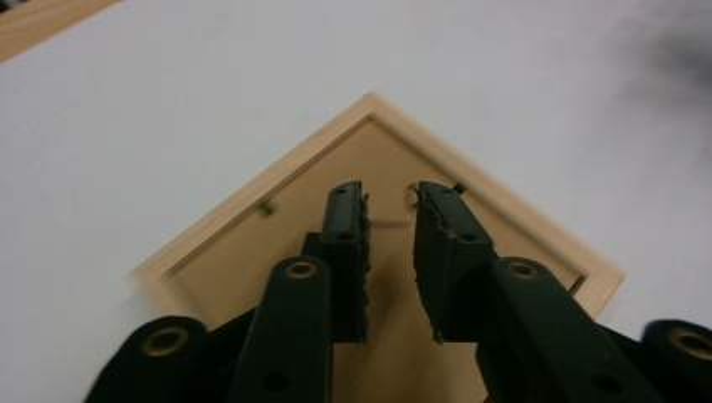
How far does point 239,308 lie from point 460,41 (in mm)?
196

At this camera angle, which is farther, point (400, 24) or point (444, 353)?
point (400, 24)

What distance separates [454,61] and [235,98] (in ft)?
0.42

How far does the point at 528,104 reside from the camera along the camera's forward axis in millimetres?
195

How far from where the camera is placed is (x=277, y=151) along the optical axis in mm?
187

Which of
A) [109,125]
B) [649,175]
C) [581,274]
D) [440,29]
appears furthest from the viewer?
[440,29]

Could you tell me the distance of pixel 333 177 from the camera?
0.511ft

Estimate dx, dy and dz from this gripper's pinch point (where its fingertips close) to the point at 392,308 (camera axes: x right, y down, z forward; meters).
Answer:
(0.002, 0.032, 0.005)

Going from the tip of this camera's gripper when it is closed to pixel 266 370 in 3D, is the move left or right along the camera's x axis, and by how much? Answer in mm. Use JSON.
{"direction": "left", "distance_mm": 22}

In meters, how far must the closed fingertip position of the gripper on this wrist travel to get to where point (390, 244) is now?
0.03

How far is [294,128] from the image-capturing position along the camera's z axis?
0.635ft

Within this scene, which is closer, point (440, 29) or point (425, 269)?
point (425, 269)

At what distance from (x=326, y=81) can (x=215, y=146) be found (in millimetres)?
72

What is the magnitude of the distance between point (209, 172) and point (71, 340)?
90 millimetres

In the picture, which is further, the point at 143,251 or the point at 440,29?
the point at 440,29

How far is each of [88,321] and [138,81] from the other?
139 mm

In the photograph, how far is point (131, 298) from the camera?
0.15 metres

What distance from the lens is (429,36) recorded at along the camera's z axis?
22.4 centimetres

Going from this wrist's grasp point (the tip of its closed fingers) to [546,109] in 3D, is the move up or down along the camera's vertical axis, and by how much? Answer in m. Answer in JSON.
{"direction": "up", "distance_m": 0.051}

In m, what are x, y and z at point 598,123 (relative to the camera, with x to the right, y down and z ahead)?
(0.126, -0.041, 0.188)

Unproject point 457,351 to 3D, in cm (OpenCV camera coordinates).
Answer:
(3.0, 4.4, 10.8)

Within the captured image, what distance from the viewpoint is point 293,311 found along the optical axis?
0.06 m

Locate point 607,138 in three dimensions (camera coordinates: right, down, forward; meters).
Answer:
(0.127, -0.032, 0.184)

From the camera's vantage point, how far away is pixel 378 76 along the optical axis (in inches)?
8.24

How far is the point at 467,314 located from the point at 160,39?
250 millimetres

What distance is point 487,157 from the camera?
181mm

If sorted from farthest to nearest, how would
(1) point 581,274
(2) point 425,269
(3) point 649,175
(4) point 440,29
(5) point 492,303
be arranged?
(4) point 440,29, (3) point 649,175, (1) point 581,274, (2) point 425,269, (5) point 492,303
